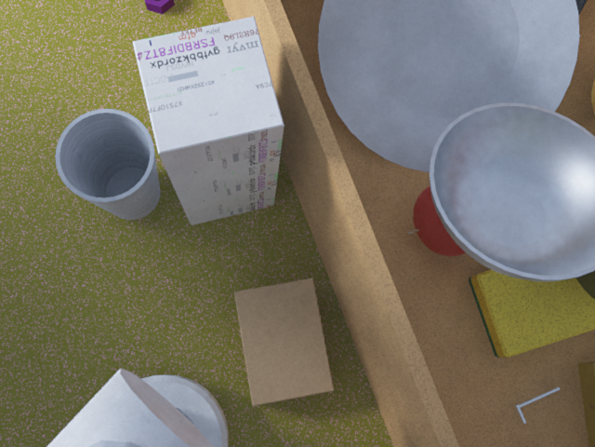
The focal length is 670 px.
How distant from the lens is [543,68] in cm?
58.4

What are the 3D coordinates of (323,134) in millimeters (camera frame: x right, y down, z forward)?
(16, -56, 420)

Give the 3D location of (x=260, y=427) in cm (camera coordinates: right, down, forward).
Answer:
(-3.0, 16.7, 54.4)

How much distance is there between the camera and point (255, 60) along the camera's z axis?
0.394 meters

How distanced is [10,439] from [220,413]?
0.172 meters

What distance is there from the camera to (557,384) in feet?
1.851

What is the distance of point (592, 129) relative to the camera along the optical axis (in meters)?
0.615

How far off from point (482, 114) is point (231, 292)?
0.819ft

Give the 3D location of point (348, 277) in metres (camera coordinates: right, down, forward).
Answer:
(0.037, 0.039, 0.485)

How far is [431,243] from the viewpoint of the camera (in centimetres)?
54.2

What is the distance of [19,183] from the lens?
22.56 inches

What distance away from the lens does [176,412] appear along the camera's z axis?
0.383 m

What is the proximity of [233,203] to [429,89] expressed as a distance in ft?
0.674

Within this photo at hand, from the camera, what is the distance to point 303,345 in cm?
51.9

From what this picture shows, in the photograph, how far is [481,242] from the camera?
49.2 centimetres
